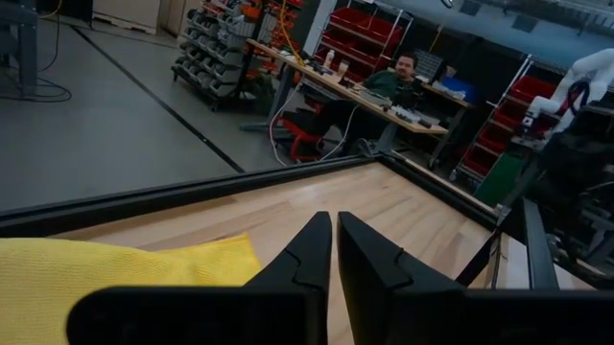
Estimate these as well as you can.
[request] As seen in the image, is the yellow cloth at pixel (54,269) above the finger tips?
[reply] no
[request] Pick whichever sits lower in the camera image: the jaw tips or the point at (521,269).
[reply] the point at (521,269)
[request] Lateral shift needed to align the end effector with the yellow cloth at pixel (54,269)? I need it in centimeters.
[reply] 18.2 cm to the left
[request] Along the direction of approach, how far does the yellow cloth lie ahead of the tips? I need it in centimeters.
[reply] 7.6 cm
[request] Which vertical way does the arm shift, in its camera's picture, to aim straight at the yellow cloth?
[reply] down
